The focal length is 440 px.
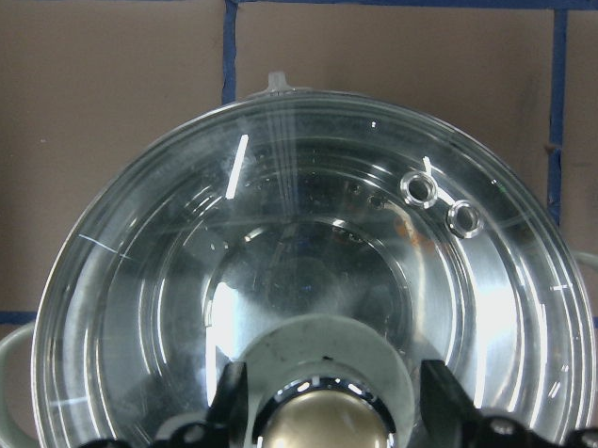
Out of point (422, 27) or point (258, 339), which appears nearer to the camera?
point (258, 339)

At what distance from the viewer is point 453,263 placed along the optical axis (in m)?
0.241

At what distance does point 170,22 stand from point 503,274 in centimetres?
27.6

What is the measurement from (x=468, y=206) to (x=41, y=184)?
0.957 ft

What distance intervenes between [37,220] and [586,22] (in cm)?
42.8

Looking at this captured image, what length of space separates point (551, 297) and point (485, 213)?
0.047m

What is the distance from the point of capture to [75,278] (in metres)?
0.184

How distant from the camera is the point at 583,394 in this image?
0.619ft

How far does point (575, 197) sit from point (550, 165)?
31 mm

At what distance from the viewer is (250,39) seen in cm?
31.7

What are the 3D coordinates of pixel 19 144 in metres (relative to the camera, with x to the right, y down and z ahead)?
(-0.204, -0.058, 0.319)

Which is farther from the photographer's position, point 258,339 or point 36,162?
point 36,162

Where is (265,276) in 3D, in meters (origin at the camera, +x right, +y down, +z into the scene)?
(-0.021, 0.033, 0.273)

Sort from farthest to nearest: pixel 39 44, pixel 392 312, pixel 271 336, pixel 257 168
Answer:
pixel 39 44, pixel 392 312, pixel 257 168, pixel 271 336

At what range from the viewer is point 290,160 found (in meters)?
0.216

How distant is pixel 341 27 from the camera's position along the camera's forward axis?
12.46 inches

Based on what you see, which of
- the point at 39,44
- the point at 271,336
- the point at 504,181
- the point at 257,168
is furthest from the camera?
the point at 39,44

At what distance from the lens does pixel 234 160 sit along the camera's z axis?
0.205 metres

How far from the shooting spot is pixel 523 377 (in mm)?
208

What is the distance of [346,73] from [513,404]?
0.234 meters

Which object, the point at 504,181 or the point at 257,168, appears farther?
the point at 257,168

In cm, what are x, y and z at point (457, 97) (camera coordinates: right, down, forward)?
(11.5, -9.2, 31.9)

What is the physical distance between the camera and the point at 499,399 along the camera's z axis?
219 mm
